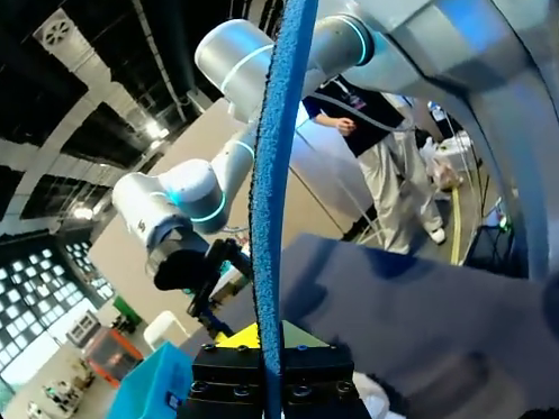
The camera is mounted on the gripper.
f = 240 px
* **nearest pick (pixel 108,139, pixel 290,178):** Pixel 290,178
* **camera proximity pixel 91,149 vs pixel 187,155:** Pixel 187,155
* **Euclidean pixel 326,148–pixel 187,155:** 1.34 metres
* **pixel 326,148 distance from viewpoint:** 2.26 metres
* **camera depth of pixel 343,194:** 2.31 metres
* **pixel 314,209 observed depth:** 2.27 metres
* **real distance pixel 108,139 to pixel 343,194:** 5.89 metres
